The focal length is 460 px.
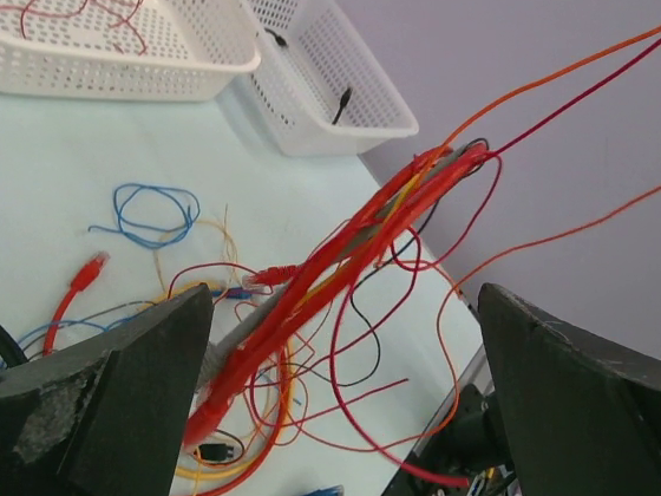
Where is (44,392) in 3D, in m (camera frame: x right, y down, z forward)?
(-0.043, 0.022, 0.070)

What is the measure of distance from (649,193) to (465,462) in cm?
45.1

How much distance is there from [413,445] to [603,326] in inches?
15.77

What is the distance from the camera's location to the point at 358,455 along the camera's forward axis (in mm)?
481

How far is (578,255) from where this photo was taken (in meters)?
0.708

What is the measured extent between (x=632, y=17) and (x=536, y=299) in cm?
43.7

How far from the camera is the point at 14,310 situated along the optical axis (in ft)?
1.178

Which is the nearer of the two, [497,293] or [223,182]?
[497,293]

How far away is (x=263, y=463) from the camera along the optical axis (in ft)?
1.362

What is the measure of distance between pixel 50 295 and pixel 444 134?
62.3 centimetres

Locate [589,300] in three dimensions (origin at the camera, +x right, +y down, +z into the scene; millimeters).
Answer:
(415, 84, 719)

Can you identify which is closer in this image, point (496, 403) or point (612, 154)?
point (496, 403)

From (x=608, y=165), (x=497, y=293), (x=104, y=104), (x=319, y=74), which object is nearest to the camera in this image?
(x=497, y=293)

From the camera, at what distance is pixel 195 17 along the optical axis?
65.6cm

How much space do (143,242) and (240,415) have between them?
0.621ft

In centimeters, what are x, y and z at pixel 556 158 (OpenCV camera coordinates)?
(34.6, -13.6, 68.7)

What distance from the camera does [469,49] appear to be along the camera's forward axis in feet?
2.330

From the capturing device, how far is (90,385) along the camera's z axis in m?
0.082

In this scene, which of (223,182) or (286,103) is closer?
(223,182)

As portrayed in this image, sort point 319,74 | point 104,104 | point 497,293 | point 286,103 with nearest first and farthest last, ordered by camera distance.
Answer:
point 497,293 → point 104,104 → point 286,103 → point 319,74

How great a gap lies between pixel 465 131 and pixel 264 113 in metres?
0.330

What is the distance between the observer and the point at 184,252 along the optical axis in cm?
47.9

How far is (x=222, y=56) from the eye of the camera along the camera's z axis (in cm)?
63.6
